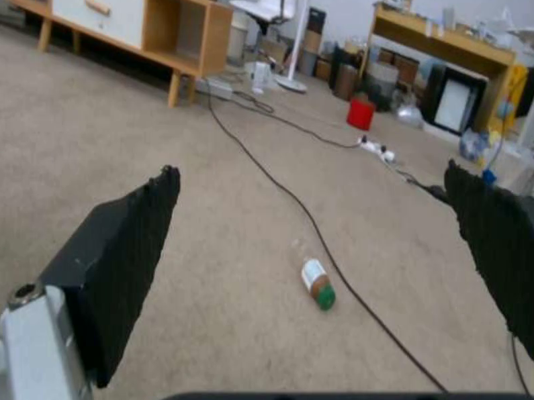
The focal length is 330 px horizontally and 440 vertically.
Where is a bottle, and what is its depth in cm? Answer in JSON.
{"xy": [317, 282], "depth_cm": 68.1}
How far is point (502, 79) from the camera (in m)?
3.048
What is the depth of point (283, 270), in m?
0.757
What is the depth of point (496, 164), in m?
1.575
